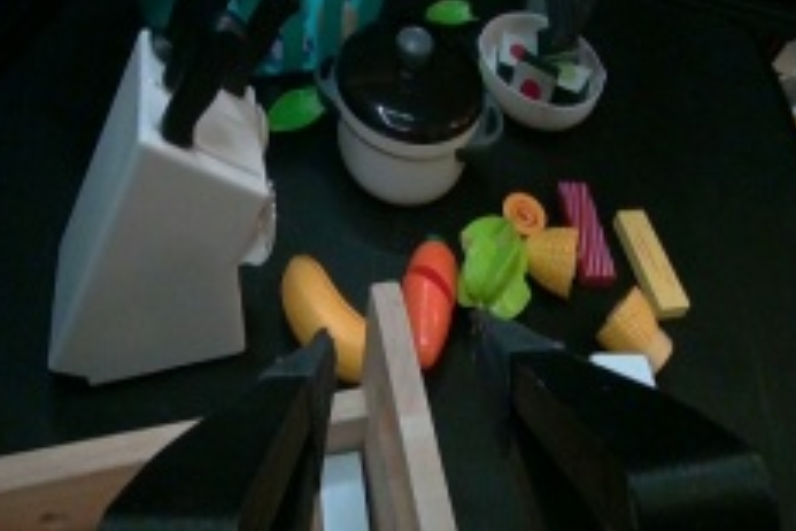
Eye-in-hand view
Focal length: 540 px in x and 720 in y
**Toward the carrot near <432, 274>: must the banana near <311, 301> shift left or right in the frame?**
Right

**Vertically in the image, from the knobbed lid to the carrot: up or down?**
Down

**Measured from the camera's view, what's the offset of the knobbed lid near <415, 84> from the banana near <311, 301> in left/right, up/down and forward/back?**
Right by 2.6 in, up by 4.4 in, forward by 1.9 in

